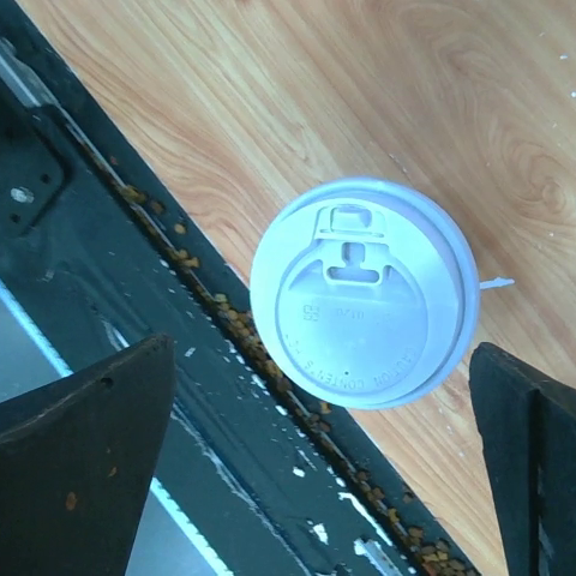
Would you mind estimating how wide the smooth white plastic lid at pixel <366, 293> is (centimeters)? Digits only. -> 8.4
